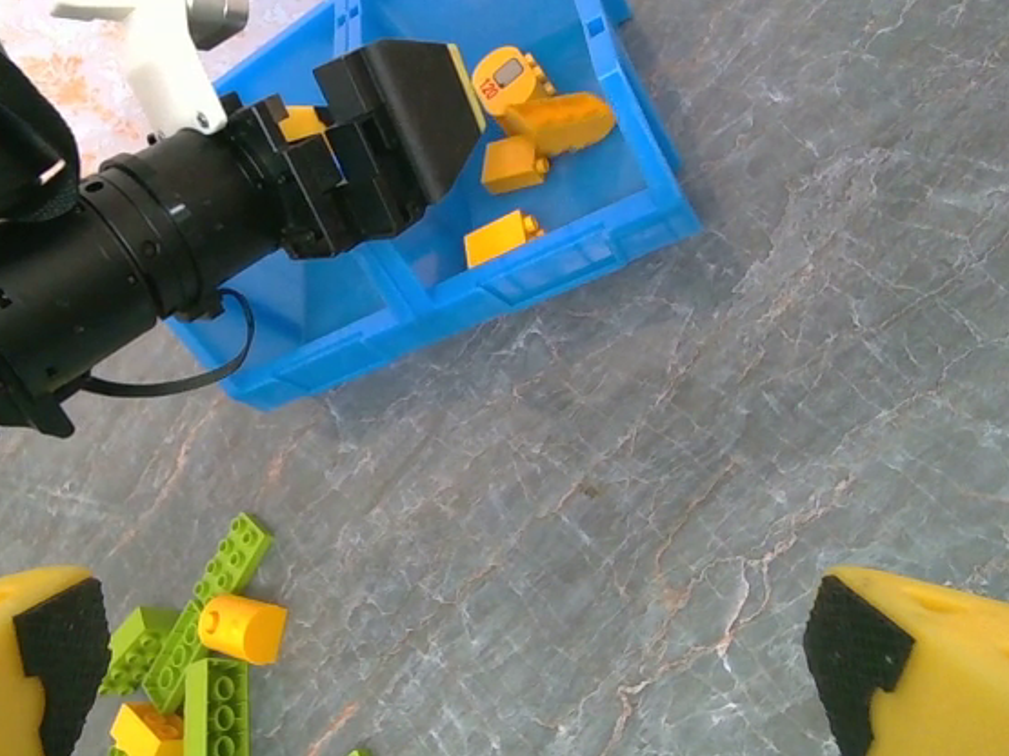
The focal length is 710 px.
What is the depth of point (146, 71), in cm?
26.4
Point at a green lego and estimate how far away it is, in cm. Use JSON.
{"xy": [217, 742], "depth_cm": 39.9}
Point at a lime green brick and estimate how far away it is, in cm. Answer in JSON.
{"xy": [246, 546], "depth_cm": 46.6}
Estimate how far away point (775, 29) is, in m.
0.401
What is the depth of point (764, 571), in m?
0.298
